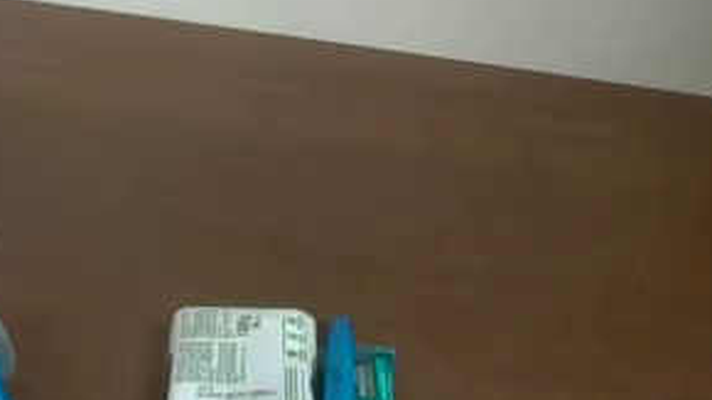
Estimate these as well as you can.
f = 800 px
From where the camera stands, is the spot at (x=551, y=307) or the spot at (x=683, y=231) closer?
The spot at (x=551, y=307) is closer.
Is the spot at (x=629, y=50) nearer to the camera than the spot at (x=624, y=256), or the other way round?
The spot at (x=624, y=256) is nearer.
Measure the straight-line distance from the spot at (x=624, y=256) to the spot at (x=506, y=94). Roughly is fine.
19 cm or so.
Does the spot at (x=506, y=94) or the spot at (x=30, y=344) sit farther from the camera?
The spot at (x=506, y=94) lies farther out.
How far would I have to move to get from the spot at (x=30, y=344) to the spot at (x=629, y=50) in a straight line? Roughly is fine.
49 cm
